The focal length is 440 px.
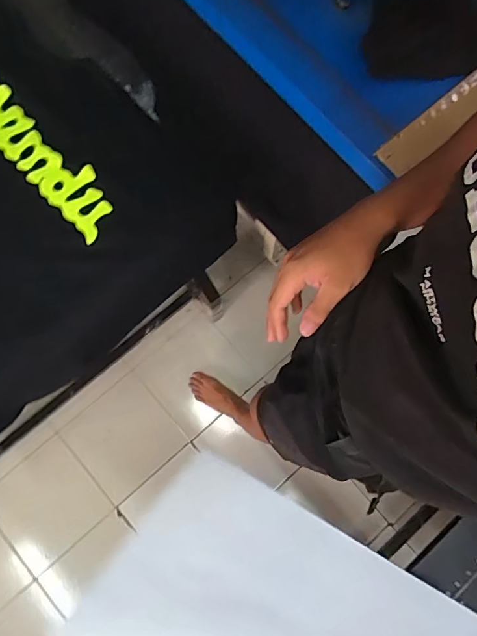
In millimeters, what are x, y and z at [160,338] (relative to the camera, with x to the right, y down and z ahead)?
(-270, 71, 1541)

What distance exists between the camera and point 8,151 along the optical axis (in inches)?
27.48

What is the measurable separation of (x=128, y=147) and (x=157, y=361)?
3.126 ft

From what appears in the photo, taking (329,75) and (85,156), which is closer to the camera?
(329,75)

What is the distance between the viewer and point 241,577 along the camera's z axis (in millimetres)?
551

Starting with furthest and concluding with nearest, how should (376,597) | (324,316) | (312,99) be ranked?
(312,99) → (376,597) → (324,316)

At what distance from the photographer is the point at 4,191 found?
67.4cm

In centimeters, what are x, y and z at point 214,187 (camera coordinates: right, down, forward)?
(-3.8, -20.9, 71.4)

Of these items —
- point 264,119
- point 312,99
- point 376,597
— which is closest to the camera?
point 376,597

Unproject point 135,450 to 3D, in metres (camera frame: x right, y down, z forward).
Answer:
(-0.351, 0.453, 1.501)

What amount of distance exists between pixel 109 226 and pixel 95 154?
11.5 centimetres

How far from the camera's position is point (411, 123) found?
568mm

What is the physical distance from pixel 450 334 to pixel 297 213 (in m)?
0.451

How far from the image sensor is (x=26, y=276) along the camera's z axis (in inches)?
25.86

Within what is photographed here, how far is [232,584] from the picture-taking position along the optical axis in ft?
1.790

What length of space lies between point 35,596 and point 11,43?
4.929 ft

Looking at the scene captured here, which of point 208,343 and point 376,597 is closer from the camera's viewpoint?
point 376,597

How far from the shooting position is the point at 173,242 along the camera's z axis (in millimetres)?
717

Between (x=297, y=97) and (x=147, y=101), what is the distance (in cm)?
25.4

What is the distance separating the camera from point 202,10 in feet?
2.069

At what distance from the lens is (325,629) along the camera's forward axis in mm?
515

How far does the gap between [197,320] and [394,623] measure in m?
1.157

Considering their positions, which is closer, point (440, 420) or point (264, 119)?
point (440, 420)
